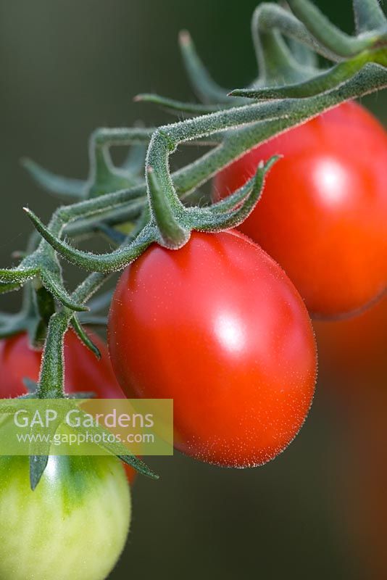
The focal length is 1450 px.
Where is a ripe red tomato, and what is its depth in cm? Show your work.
Location: (215, 346)
Edge pixels: (154, 244), (276, 453)
Size in the image = √((276 − 154)² + (453 − 244)²) = 242 px
Physical size ≈ 3.5 cm
Distance = focal length × physical size ÷ size in the image = 1450 × 3.5 ÷ 242 = 21.0 cm
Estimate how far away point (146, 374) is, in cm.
21.0
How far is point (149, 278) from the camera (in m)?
0.212
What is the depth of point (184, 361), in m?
0.208
